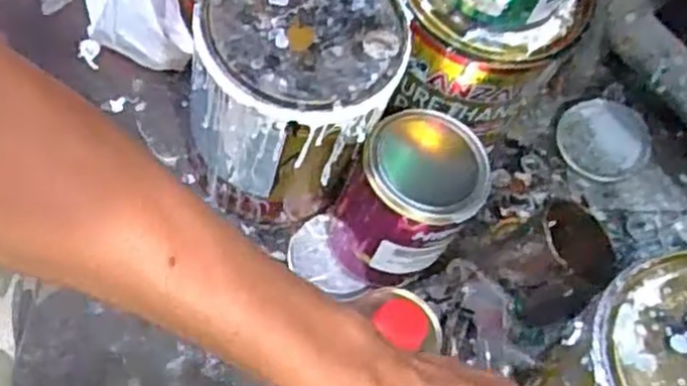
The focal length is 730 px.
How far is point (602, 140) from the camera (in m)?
0.762
